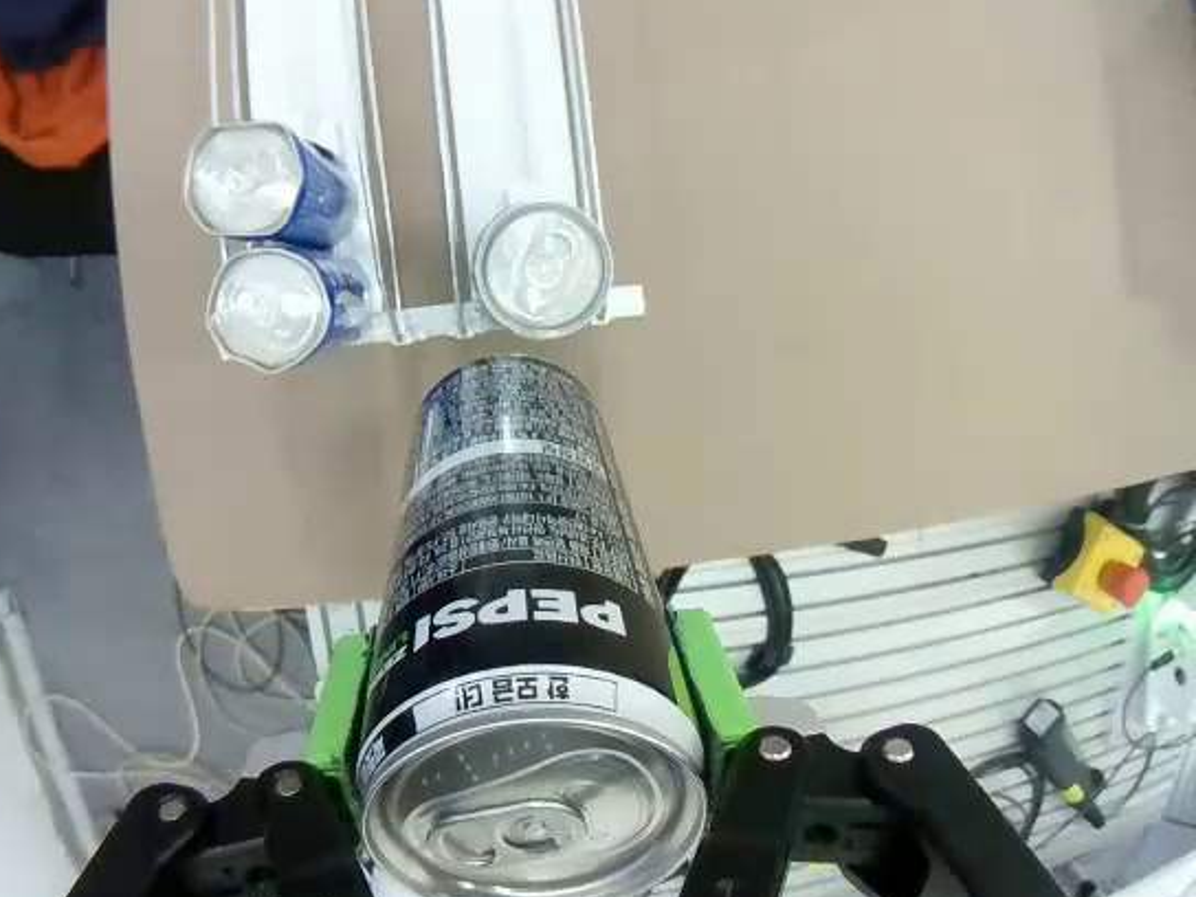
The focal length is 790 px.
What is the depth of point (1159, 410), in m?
0.477
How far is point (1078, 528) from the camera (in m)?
0.625
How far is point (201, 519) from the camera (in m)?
0.475
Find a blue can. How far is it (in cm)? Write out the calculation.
Position in the image: (284, 302)
Edge pixels: (277, 369), (299, 248)
Apparent size = sqrt((299 - 277)**2 + (369 - 248)**2) = 123 px
True size ~ 5.0 cm
Distance = focal length * true size / apparent size = 790 * 5.0 / 123 = 32.1 cm
